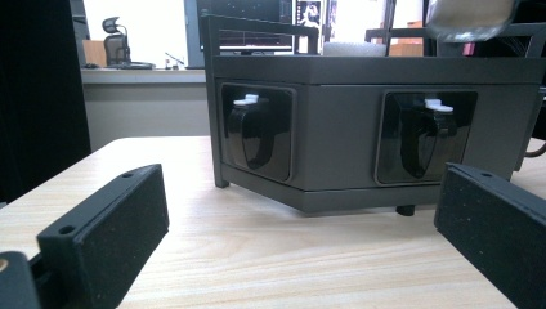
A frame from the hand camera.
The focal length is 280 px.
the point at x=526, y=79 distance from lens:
8.4 in
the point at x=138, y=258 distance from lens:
3.0 in
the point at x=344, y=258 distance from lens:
7.1 in
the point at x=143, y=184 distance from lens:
3.1 in
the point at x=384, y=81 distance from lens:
7.8 in
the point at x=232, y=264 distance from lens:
6.9 in
